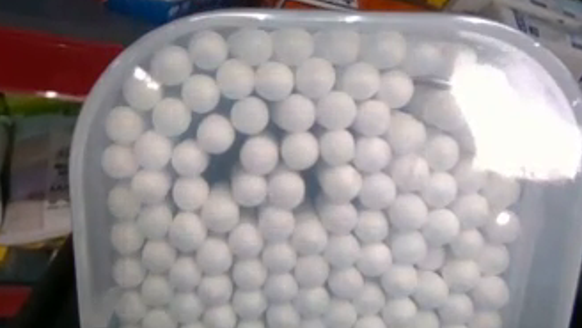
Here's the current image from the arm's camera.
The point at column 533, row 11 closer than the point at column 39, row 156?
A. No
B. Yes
B
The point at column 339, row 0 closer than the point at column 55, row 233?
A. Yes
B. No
A
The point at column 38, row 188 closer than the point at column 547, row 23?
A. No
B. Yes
A
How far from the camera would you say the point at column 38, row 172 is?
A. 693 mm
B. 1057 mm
A
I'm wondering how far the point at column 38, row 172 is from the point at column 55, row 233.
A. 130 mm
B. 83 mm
B
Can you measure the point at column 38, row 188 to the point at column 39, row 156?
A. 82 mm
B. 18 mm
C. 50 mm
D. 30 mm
C
